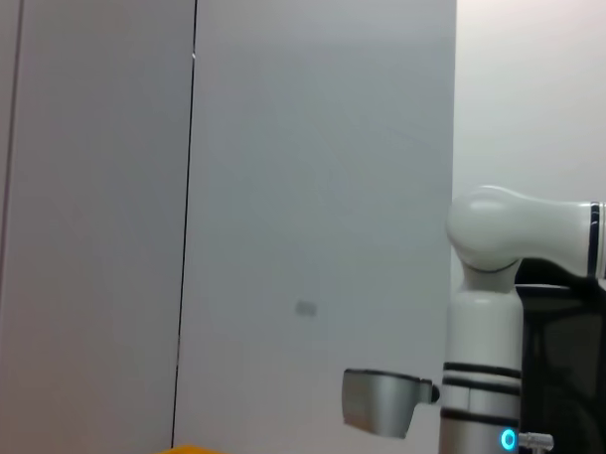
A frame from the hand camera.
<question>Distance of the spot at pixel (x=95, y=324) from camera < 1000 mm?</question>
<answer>Yes</answer>
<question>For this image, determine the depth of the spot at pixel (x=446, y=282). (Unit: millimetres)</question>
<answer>819 mm</answer>
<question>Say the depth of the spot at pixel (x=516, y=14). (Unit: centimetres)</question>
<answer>233.3 cm</answer>
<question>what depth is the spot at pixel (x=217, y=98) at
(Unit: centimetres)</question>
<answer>93.6 cm</answer>
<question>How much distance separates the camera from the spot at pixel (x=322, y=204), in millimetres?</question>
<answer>876 mm</answer>
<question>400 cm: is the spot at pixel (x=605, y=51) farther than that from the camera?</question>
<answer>No</answer>
